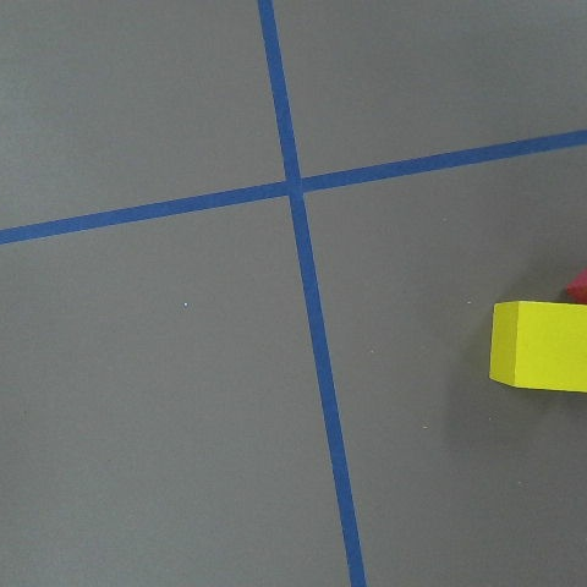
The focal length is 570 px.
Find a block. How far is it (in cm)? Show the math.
Location: (547, 345)
Opposite edges: (545, 389), (550, 304)
Size in the image = √((550 − 545)² + (389 − 304)²) = 85 px
Actual size ≈ 4.8 cm
Distance = focal length × actual size / size in the image = 570 × 4.8 / 85 = 32.2 cm
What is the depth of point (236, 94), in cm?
39.0
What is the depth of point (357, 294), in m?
0.380
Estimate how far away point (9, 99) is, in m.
0.400
